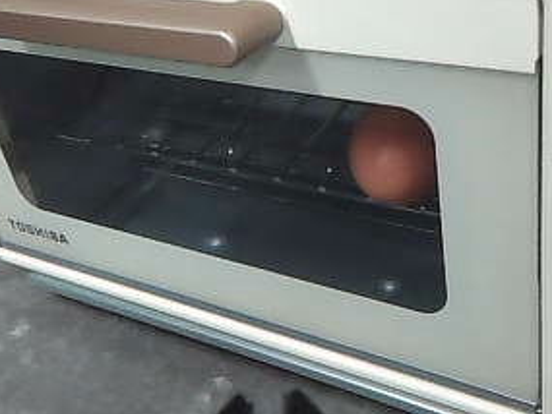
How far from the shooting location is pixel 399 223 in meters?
0.438

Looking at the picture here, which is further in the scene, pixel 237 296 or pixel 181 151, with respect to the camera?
pixel 181 151

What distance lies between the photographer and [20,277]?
0.500 metres

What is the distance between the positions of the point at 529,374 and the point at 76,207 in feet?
0.863

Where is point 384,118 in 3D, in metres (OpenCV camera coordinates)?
(0.039, -0.032, 0.317)

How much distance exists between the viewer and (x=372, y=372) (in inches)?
13.94

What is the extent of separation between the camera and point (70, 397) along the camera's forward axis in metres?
0.413

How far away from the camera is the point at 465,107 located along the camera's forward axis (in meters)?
0.260

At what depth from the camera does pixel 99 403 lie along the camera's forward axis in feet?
1.337

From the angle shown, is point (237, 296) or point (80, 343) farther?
point (80, 343)

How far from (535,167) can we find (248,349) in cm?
17.8

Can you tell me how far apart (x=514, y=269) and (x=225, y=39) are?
0.395 ft

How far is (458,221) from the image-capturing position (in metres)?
0.288

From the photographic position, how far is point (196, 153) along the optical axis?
0.506 m

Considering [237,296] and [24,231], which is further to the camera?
[24,231]

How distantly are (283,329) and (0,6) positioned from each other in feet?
0.570

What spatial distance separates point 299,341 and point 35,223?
0.154m

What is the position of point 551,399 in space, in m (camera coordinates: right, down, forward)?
(0.096, 0.068, 0.308)

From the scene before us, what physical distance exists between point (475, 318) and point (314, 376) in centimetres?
9.3

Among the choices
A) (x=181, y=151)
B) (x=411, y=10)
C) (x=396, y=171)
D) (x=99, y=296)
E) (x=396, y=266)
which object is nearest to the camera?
(x=411, y=10)

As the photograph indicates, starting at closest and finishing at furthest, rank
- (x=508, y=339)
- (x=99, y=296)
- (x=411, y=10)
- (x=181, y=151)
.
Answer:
(x=411, y=10) → (x=508, y=339) → (x=99, y=296) → (x=181, y=151)

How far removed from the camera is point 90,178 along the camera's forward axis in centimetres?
48.2

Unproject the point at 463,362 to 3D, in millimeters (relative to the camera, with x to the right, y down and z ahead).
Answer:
(70, 58, 327)
